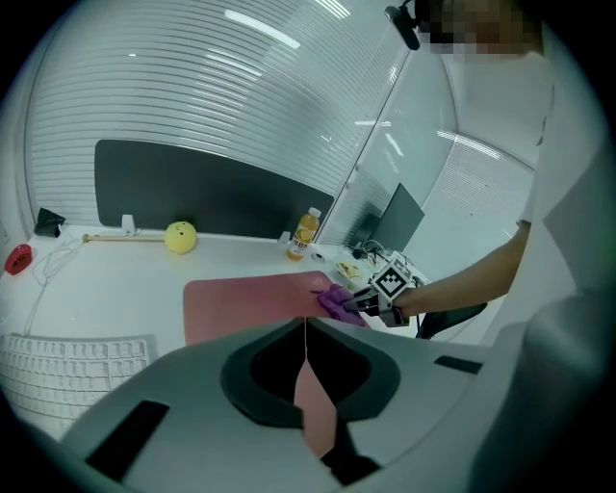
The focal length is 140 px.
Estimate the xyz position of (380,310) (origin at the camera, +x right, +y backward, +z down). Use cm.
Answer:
(17.7, -30.5, 14.7)

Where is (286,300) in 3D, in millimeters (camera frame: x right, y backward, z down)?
(-48, -356, 135)

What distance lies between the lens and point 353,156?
0.535 m

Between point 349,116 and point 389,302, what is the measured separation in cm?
62.3

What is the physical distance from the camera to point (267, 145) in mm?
366

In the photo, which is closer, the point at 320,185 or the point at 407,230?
the point at 320,185

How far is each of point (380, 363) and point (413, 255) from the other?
170.1cm

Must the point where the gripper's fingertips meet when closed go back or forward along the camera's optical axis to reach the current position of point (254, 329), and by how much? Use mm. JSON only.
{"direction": "back", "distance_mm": 29}

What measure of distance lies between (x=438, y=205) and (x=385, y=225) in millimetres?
1056

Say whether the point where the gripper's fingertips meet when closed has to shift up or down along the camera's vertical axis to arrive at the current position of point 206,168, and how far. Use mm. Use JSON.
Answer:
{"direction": "up", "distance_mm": 258}

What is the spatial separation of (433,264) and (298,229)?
1494 mm

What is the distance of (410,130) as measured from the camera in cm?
58.4

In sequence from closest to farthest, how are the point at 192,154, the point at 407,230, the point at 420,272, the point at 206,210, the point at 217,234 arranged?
1. the point at 192,154
2. the point at 206,210
3. the point at 217,234
4. the point at 407,230
5. the point at 420,272

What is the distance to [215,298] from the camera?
10.73 inches

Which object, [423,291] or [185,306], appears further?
[423,291]

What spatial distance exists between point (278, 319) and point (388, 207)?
26.57 inches

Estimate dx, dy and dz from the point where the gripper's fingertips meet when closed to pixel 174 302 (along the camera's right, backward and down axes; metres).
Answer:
(-0.262, -0.106, 0.054)

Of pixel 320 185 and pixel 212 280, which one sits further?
pixel 320 185

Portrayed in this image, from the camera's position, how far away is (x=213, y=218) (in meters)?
0.390

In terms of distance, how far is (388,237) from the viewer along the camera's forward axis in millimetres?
808

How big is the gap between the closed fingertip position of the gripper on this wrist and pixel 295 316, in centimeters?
24.5

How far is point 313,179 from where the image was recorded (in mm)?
514

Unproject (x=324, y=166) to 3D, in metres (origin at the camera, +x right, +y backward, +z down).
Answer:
(0.073, -0.502, -0.308)

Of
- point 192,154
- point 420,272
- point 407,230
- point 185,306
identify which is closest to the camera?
point 185,306

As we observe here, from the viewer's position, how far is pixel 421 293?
0.268m

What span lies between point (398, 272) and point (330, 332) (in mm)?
280

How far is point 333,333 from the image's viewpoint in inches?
3.13
